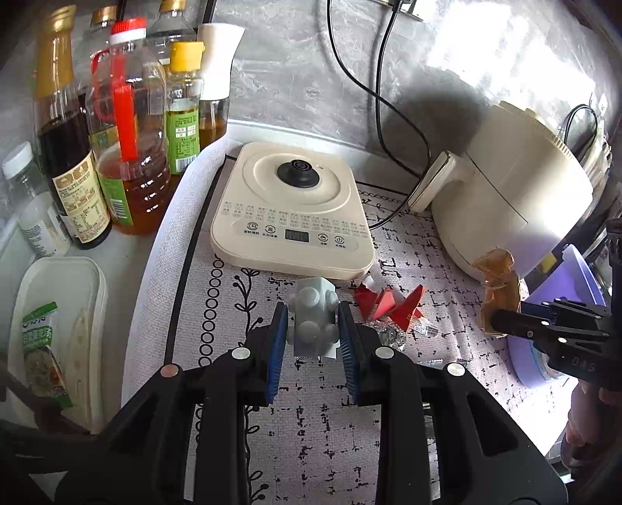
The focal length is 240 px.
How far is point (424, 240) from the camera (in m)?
0.339
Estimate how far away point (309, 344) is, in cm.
11.0
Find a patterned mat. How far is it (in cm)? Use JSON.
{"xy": [311, 427], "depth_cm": 14.8}
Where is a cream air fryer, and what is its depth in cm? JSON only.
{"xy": [505, 194], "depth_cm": 22.3}
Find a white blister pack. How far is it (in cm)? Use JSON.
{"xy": [313, 322], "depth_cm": 11.1}
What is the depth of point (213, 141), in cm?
27.4
